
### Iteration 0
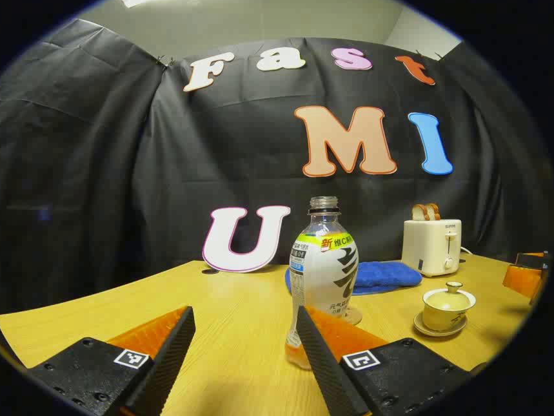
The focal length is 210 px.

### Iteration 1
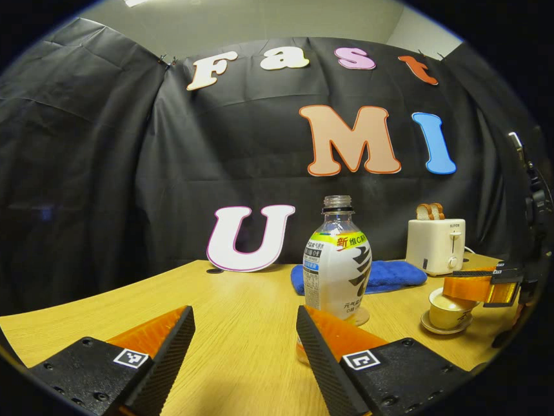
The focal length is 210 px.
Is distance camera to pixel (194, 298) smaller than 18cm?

Nope

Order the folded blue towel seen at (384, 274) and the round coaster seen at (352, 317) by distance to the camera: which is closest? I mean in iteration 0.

The round coaster

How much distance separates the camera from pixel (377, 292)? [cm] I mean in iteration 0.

34.3cm

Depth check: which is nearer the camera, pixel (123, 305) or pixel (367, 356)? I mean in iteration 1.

Pixel (367, 356)

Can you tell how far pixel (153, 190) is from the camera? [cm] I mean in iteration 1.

65.4cm

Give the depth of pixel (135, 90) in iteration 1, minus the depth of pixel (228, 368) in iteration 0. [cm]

44.7cm

